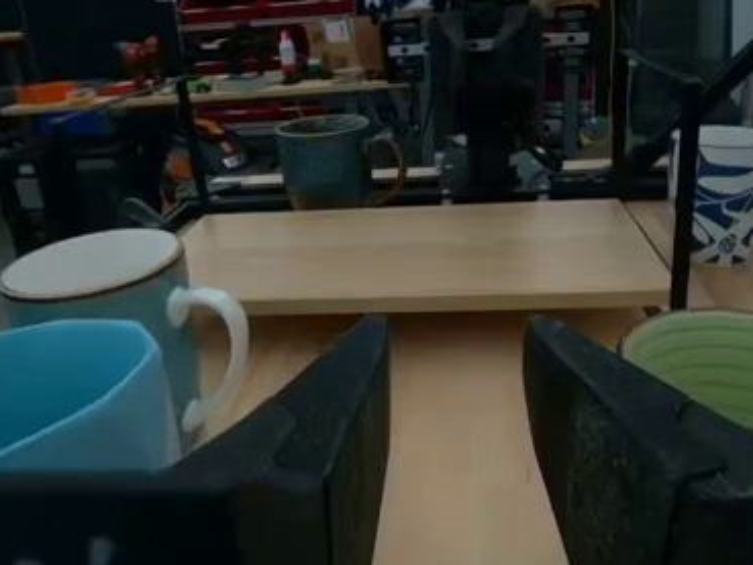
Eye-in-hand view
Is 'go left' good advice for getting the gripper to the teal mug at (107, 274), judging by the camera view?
yes
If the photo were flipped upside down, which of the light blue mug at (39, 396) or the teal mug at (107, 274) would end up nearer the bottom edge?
the teal mug
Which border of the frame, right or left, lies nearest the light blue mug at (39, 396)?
left
